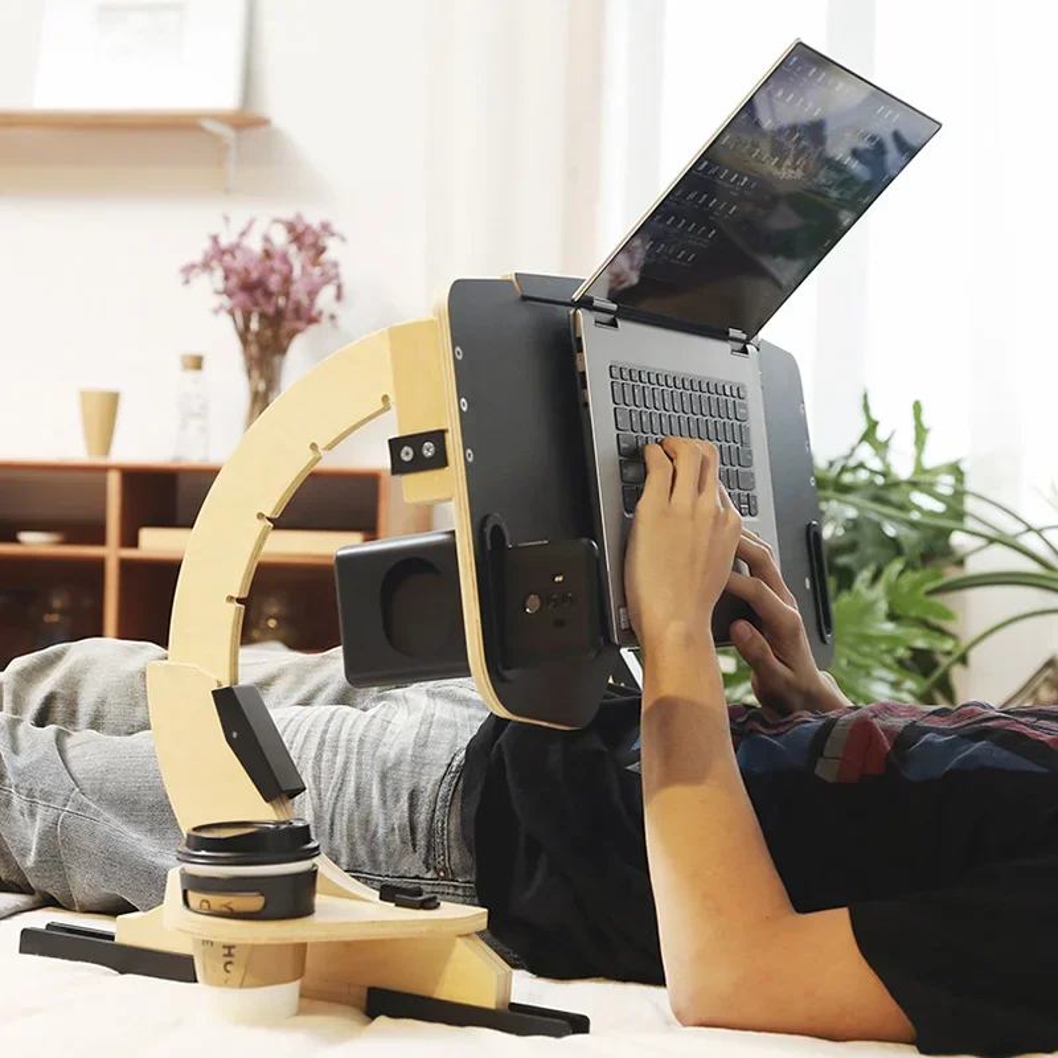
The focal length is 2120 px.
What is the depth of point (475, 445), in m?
1.254
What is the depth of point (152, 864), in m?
1.589
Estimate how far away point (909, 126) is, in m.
1.427
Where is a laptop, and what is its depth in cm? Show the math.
Pixel: (725, 290)
Edges: (609, 623), (836, 62)
Size in the image = √((836 - 609)² + (623 - 62)²) = 605 px
Physical size ≈ 39.4 cm
Depth = focal length × physical size / size in the image = 2120 × 39.4 / 605 = 138.1 cm
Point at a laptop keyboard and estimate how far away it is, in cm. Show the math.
Pixel: (681, 419)
Edges: (610, 390), (751, 460)
Size in the image = √((751 - 610)² + (460 - 390)²) = 157 px
Physical size ≈ 10.6 cm
Depth = focal length × physical size / size in the image = 2120 × 10.6 / 157 = 143.1 cm
